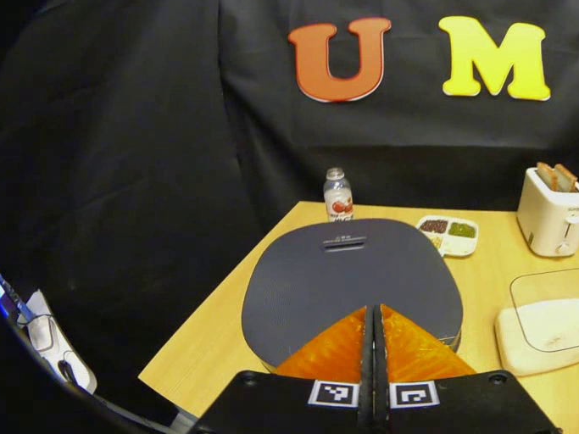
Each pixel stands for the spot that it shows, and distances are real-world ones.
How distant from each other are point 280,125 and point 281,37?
341 mm

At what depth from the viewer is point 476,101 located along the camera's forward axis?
559mm

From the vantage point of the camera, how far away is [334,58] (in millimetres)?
675

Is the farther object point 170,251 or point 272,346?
point 170,251

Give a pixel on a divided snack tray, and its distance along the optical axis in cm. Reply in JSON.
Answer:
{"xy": [449, 232], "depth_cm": 55.2}

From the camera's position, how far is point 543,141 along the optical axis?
0.50m

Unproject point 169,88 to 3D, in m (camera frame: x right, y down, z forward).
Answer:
(-0.423, -0.421, 0.707)

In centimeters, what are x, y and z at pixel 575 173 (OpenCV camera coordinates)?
(89.1, -14.2, 48.5)

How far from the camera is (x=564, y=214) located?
12.40 inches

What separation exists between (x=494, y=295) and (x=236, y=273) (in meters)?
0.55

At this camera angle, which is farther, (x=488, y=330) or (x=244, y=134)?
(x=244, y=134)

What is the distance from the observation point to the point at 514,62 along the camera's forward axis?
0.44 meters

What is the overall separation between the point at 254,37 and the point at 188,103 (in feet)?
1.07

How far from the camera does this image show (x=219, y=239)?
984 millimetres

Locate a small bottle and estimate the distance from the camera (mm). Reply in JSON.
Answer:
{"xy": [337, 194], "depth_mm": 587}

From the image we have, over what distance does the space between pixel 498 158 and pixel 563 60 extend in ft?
1.46

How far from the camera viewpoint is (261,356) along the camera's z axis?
0.527ft

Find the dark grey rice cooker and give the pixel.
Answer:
(352, 275)

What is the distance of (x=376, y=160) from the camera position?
30.64 inches

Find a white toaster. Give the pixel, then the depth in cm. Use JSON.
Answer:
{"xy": [553, 211], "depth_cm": 33.1}

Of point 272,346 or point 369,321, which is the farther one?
point 272,346
